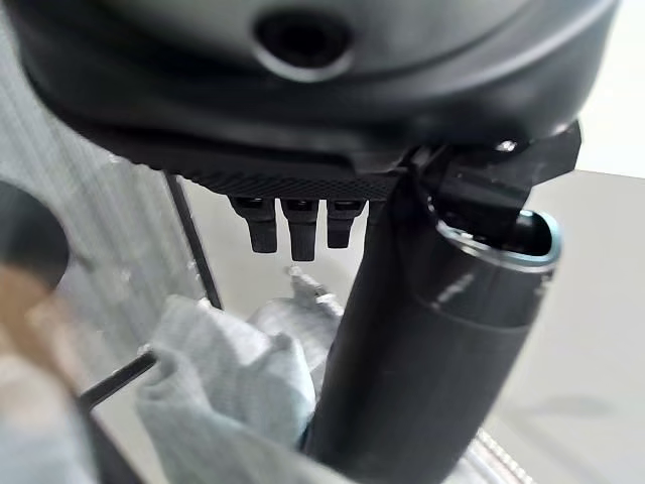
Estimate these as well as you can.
Q1. Estimate how far the point at x=551, y=94 lies from the point at x=407, y=207 in the physical scene. Answer in cm. Roughly is fine.
A1. around 3 centimetres

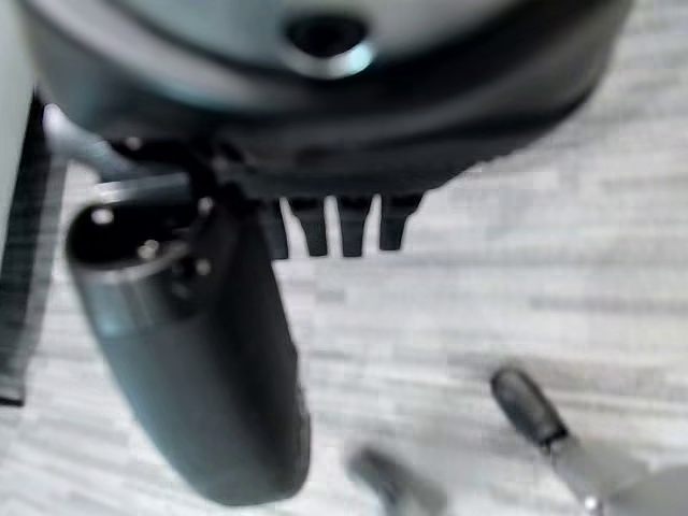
Q2. Estimate how far the point at x=197, y=79 lies from the point at x=142, y=398 in the physical scene. Answer in cm. Roughly is fine.
A2. around 5 centimetres

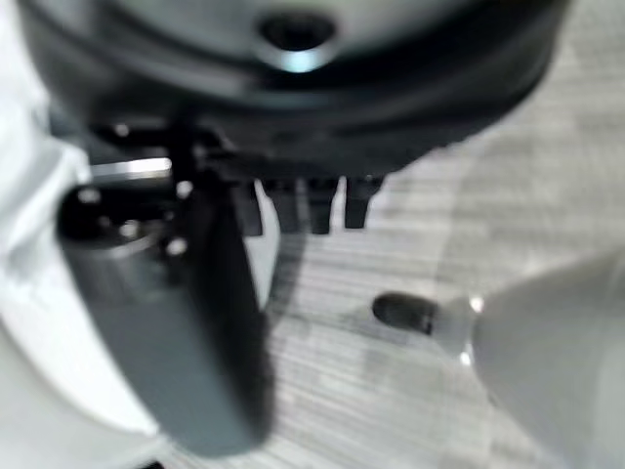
Q3. Estimate how far the point at x=132, y=69 lies from the point at x=394, y=152 in the physical scene. Answer in cm. Roughly is fine.
A3. around 5 centimetres

